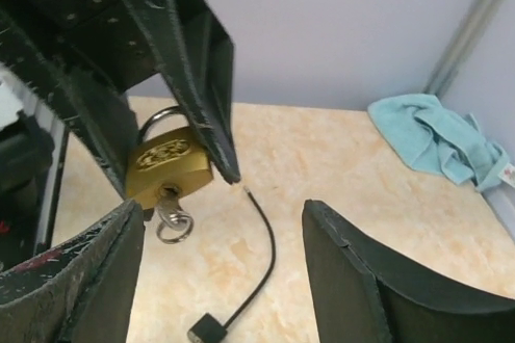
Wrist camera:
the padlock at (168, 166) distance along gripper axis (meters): 0.03
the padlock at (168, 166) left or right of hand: left
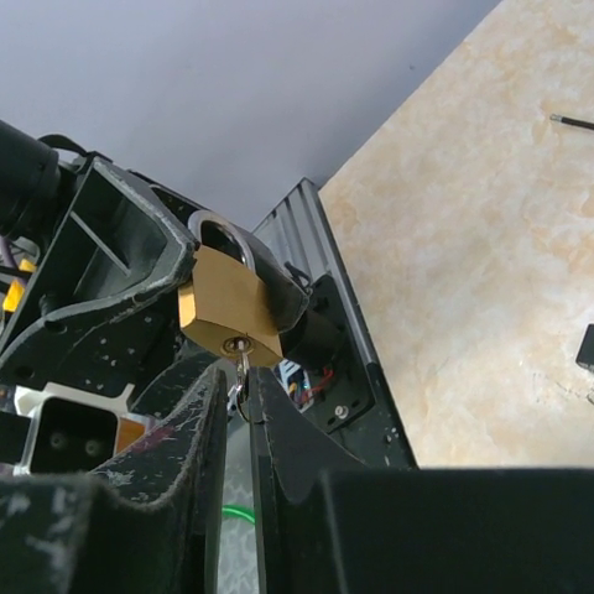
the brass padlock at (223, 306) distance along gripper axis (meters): 0.02
